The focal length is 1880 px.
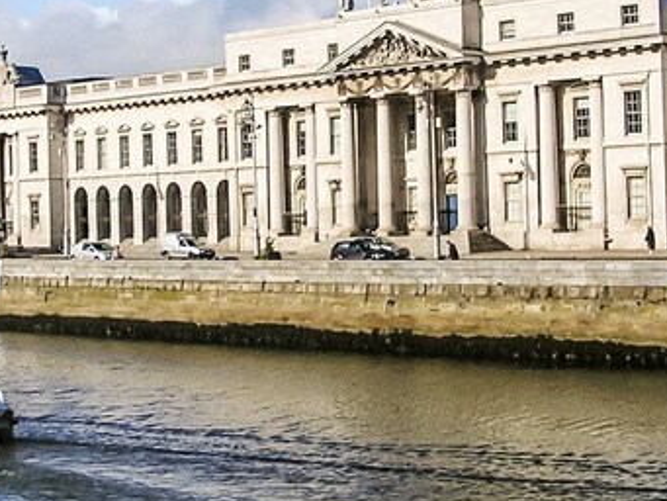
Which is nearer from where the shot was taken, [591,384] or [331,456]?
[331,456]

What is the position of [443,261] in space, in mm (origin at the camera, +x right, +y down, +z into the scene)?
(4049, 391, 70136)

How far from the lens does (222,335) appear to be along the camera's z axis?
75512 millimetres

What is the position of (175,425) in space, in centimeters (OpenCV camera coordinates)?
(-419, 462, 4986)

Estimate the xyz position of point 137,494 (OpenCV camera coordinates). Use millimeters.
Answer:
(-4170, 5182, 40242)

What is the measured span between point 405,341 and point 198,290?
13.1m

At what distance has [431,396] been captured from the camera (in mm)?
55599

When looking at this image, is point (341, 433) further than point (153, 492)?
Yes

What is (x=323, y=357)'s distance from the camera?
6905cm

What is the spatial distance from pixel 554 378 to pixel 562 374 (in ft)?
4.17

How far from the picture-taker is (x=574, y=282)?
2564 inches

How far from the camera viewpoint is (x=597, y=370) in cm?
6170

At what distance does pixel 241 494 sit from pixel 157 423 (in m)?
11.0

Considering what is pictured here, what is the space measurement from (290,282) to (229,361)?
8.08 metres

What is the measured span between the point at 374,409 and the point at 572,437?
7691 mm

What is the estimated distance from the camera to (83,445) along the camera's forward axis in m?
47.2

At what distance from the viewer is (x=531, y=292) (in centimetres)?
6621

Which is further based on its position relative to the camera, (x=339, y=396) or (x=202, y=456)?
(x=339, y=396)

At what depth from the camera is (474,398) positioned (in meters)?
54.8

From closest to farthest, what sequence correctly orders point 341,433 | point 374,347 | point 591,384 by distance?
1. point 341,433
2. point 591,384
3. point 374,347

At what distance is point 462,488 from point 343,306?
33.1 metres

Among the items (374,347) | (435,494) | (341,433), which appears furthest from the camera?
(374,347)

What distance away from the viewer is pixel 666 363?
61.4 metres
